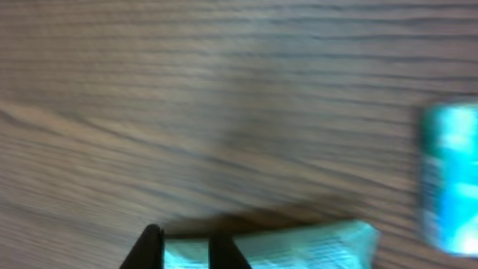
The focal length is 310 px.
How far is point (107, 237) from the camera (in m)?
0.21
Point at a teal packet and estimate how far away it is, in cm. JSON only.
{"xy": [463, 127], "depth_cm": 14.2}
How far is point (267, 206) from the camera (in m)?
0.19
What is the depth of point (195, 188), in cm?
19.7
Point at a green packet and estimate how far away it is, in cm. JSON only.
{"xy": [309, 260], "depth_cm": 17.5}
